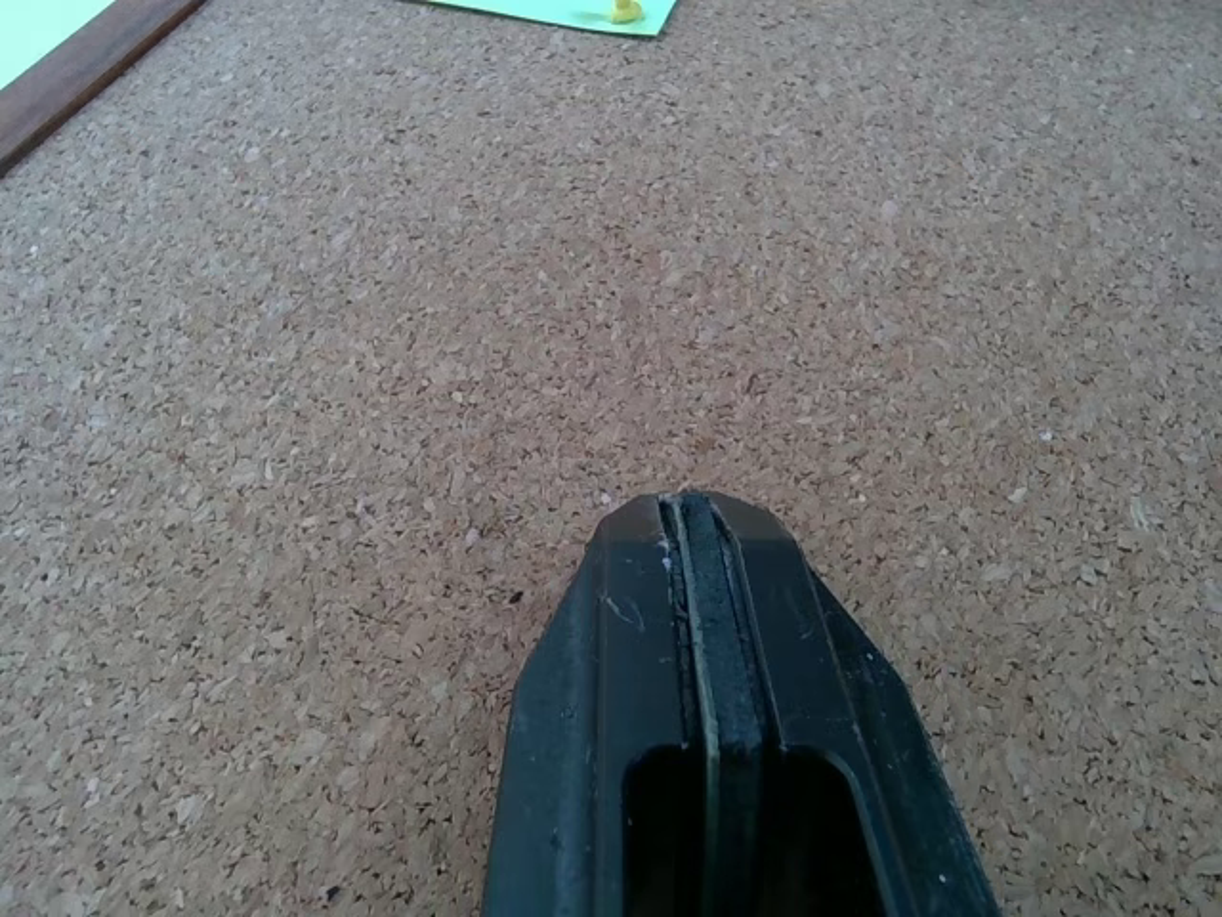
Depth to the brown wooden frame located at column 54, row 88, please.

It's 16.6 cm away.

